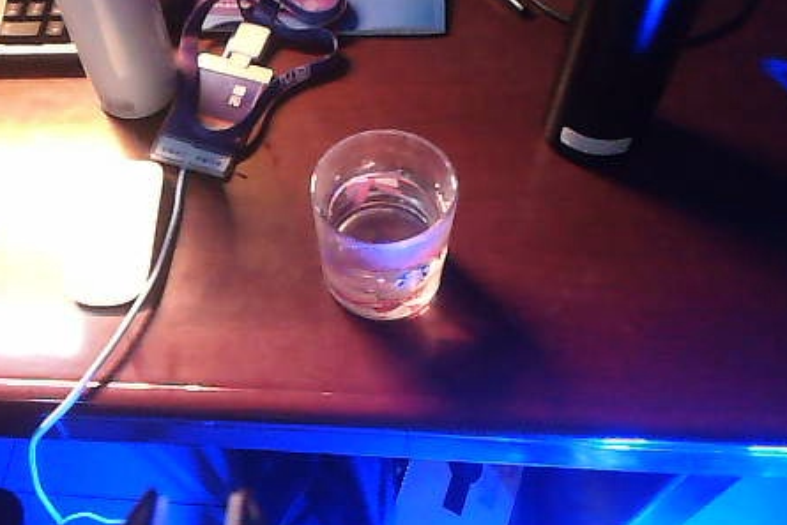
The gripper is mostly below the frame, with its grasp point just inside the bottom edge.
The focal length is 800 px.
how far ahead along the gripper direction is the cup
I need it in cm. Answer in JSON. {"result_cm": 33.4}
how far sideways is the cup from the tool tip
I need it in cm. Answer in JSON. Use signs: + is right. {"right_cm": 6.9}
